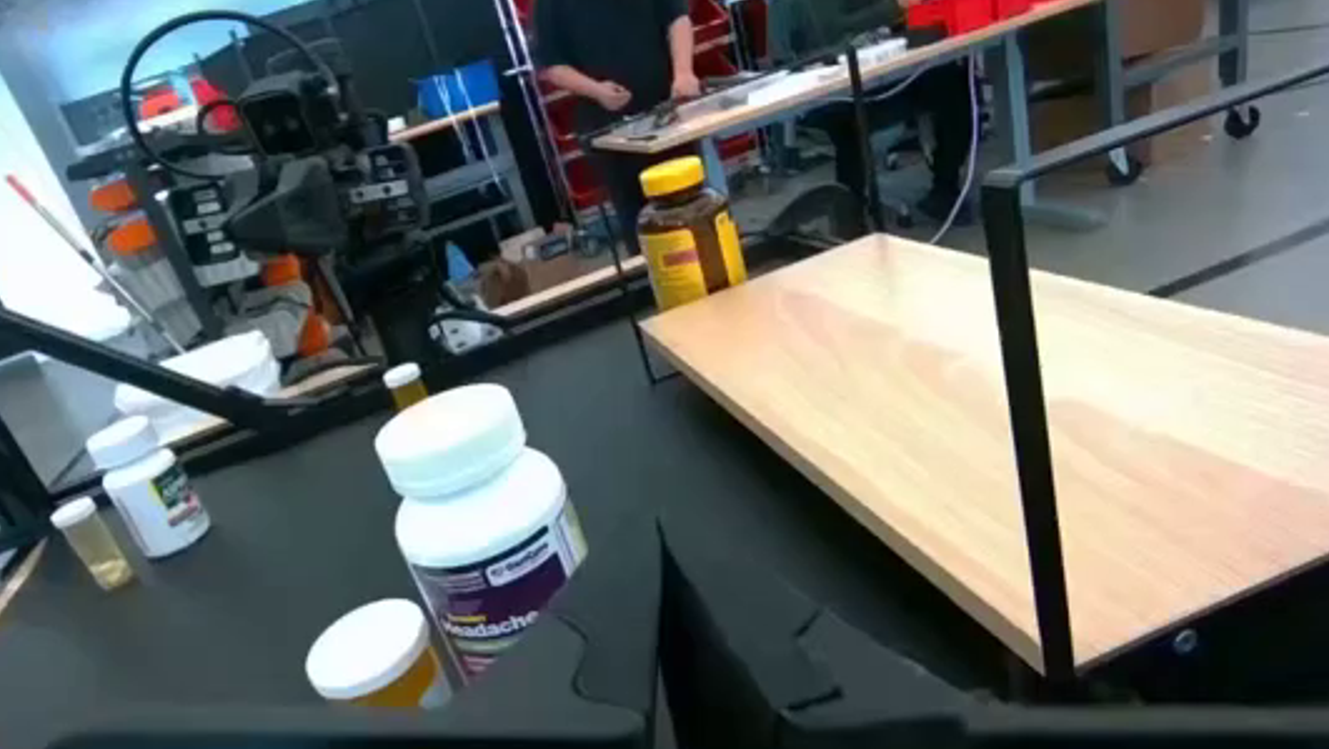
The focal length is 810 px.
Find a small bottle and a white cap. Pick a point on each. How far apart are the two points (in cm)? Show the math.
Small bottle: at (76, 519), depth ≈ 53.7 cm
White cap: at (449, 444), depth ≈ 27.2 cm
Difference across the image ≈ 29.7 cm
Depth difference = 53.7 - 27.2 = 26.5 cm
Distance = √(difference across the image² + depth difference²) = √(29.7² + 26.5²) = 39.8 cm
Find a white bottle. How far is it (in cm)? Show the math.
Pixel: (153, 497)
Opposite edges: (112, 427), (184, 547)
Apparent span = √((184 - 112)² + (547 - 427)²) = 140 px
Real span ≈ 9.8 cm
Distance from the camera = focal length × real span / apparent span = 810 × 9.8 / 140 = 56.7 cm
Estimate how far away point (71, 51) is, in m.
3.987
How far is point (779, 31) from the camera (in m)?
3.035
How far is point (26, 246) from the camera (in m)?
4.195
